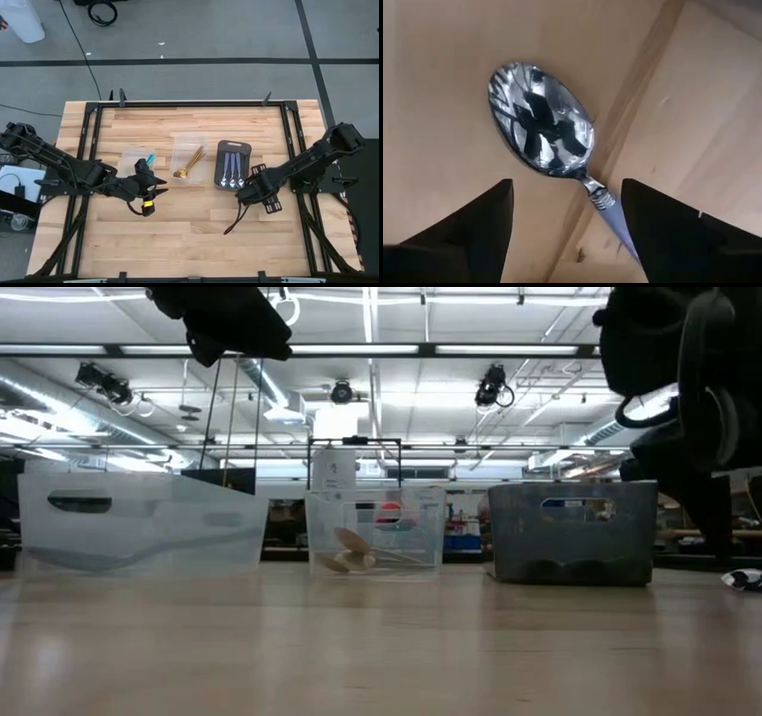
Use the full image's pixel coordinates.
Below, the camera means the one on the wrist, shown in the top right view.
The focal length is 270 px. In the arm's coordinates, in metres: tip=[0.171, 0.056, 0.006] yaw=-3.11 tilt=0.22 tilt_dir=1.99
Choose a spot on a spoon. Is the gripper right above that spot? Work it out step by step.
Spoon: at (540, 127)
Spot straight below the gripper: (567, 169)
Offset right in the image ≈ -0.011 m
Offset up in the image ≈ 0.020 m
Image right, in the arm's axes = (cos(yaw), sin(yaw)) = (cos(-3.11), sin(-3.11)) = (-1.000, -0.032)
Image up, in the arm's axes = (-sin(yaw), cos(yaw)) = (0.032, -1.000)
Move = offset right × image right + offset up × image up = -0.011 × (-1.000, -0.032) + 0.020 × (0.032, -1.000) = (0.012, -0.020) m
New position = tip + move = (0.171, 0.056) + (0.012, -0.020) = (0.183, 0.036) m
Distance to move = √(0.012² + (-0.020)²) = 0.023 m
Lined up (within 0.02 m)? 0.023 ≥ 0.02, so no
